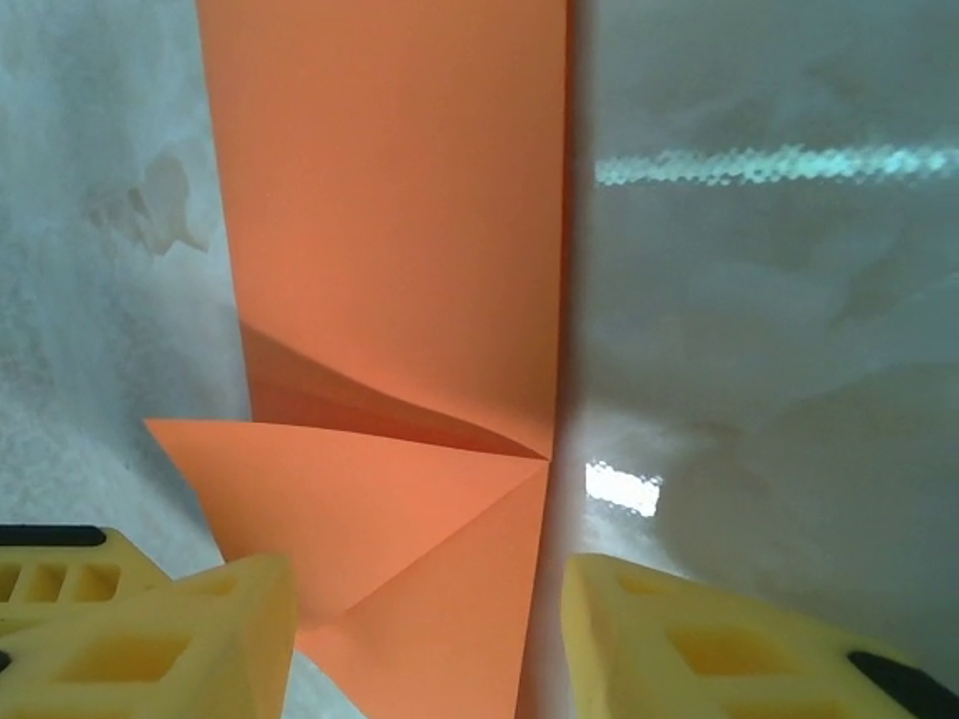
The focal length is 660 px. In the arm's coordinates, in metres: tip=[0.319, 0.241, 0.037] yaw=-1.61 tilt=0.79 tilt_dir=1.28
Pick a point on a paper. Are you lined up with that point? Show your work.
Paper: at (393, 180)
Where the gripper would land if lowered straight down: (542, 510)
Error right in the image ≈ -0.034 m
Error up in the image ≈ 0.054 m
Image right, in the arm's axes = (cos(yaw), sin(yaw)) = (cos(-1.61), sin(-1.61)) = (-0.039, -0.999)
Image up, in the arm's axes = (-sin(yaw), cos(yaw)) = (0.999, -0.039)
Move = error right × image right + error up × image up = -0.034 × (-0.039, -0.999) + 0.054 × (0.999, -0.039) = (0.055, 0.032) m
New position = tip + move = (0.319, 0.241) + (0.055, 0.032) = (0.374, 0.273) m
Length of the move = √(0.055² + 0.032²) = 0.064 m
Lined up (within 0.02 m)? 0.064 ≥ 0.02, so no
